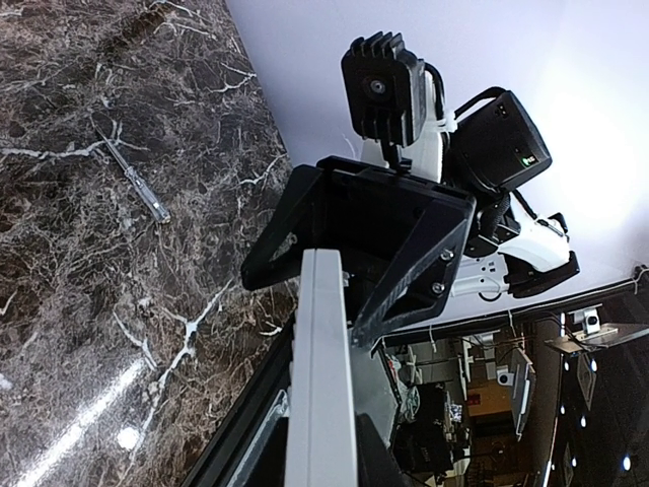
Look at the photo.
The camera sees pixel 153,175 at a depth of 35.7cm.
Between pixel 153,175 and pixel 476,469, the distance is 534.8cm.
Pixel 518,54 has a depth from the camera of 52.6cm.
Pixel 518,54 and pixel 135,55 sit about 65.7cm from each other.
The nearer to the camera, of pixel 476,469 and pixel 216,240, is pixel 216,240.
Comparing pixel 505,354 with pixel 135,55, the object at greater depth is pixel 505,354.
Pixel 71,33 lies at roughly 26.3cm from the camera.
